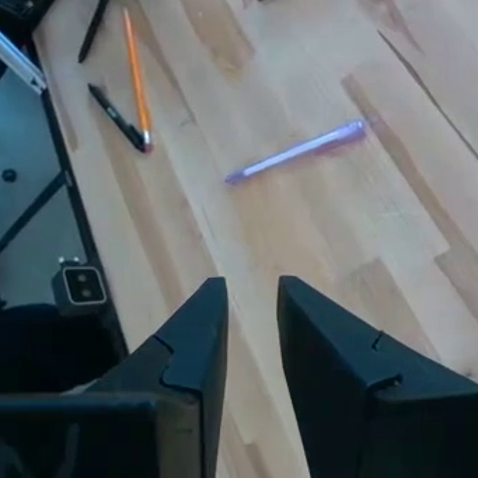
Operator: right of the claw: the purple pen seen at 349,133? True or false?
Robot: true
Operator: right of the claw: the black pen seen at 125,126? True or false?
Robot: false
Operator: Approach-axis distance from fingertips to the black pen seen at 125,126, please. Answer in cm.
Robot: 42.0 centimeters
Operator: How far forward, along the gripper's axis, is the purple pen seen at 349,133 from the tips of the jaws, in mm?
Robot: 254 millimeters
